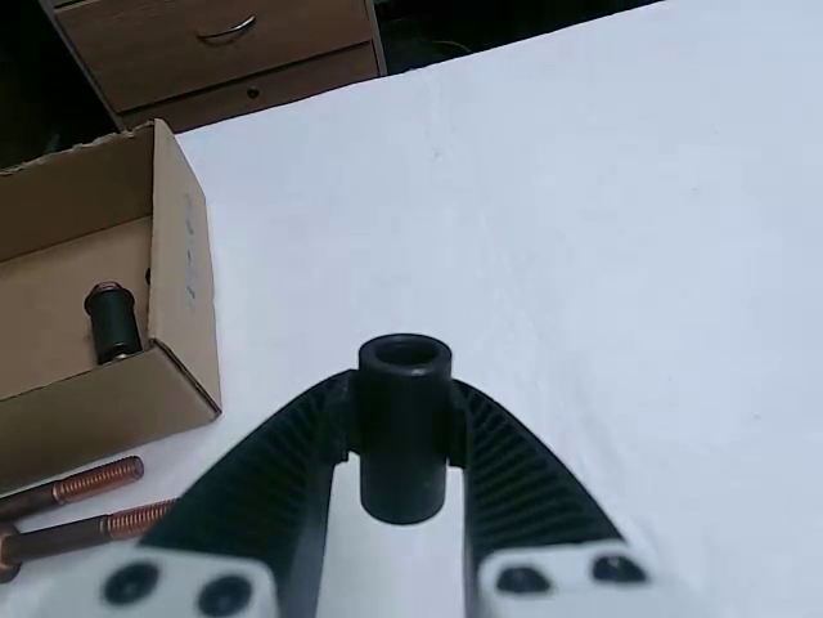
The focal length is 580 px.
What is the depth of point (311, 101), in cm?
35.0
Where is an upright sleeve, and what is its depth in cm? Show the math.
Position in the image: (405, 431)
Endpoints: (406, 334), (406, 524)
Apparent size = 524 - 334 = 190 px
Real size: about 4.2 cm
Depth = focal length * real size / apparent size = 580 * 4.2 / 190 = 12.8 cm
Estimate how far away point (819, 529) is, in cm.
16.6
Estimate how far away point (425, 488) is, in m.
0.125
